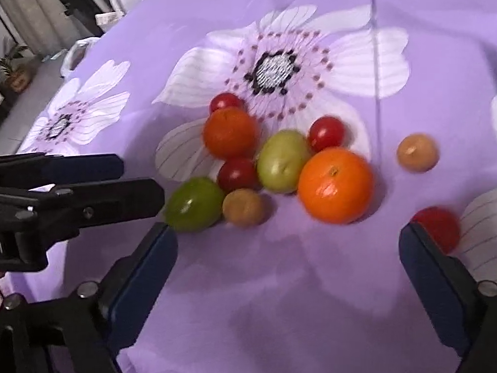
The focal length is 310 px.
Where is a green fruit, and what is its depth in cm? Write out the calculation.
Location: (193, 207)
Opposite edges: (176, 188), (212, 224)
Size in pixels = √((212 - 176)² + (224 - 188)²) = 51 px
Physical size ≈ 3.3 cm
Distance = focal length · physical size / size in pixels = 310 · 3.3 / 51 = 20.1 cm
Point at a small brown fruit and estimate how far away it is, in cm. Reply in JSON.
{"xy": [419, 153], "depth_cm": 18.0}
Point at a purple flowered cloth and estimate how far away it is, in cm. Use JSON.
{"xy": [286, 341], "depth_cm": 12.9}
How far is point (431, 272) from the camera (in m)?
0.082
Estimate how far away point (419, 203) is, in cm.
17.3
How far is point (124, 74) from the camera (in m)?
0.351
